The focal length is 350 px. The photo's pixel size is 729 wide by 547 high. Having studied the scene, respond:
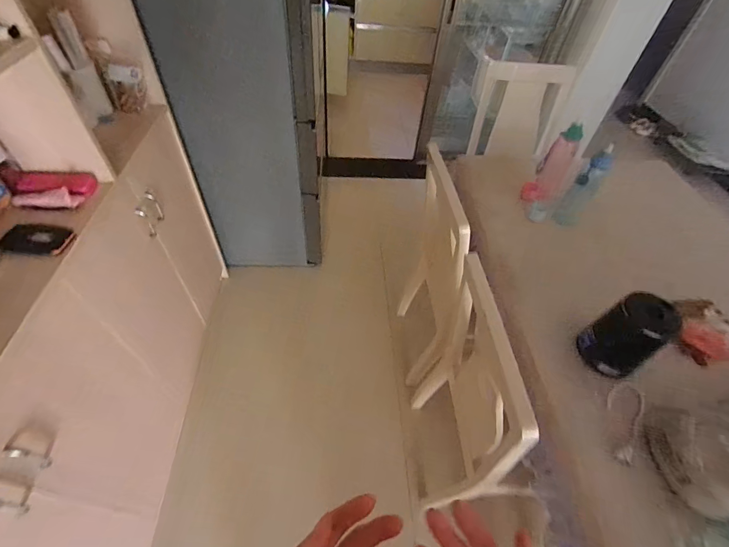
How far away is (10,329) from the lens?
0.61 metres

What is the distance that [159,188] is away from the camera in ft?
3.73

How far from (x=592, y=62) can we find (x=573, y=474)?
2200 millimetres

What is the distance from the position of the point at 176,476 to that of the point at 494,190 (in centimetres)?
150.5

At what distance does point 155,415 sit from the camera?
124.2 centimetres

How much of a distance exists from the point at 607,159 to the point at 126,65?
1379mm

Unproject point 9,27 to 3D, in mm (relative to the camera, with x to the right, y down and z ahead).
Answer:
(-630, -438, 630)

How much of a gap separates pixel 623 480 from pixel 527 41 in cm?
240.9

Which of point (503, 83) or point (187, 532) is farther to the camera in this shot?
point (503, 83)

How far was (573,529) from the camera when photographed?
0.70 m

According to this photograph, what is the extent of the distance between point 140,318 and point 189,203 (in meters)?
0.46

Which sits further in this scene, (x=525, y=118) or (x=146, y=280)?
(x=525, y=118)

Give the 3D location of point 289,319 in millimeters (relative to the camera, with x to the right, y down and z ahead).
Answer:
(-387, 238, 1829)

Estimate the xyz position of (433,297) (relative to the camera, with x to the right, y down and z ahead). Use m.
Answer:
(0.253, 0.088, 1.302)

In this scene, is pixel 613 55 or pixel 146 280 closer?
pixel 146 280

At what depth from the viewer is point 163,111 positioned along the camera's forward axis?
1108mm

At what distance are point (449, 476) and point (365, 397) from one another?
0.43 m

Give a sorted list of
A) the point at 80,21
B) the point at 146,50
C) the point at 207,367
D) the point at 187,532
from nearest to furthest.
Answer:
the point at 80,21 < the point at 146,50 < the point at 187,532 < the point at 207,367

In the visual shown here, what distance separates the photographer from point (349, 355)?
66.96 inches

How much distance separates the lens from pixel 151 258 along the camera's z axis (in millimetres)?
1114

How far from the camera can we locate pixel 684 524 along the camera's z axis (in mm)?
605

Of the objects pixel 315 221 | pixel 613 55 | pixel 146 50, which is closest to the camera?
pixel 146 50

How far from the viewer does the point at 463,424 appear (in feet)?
3.52
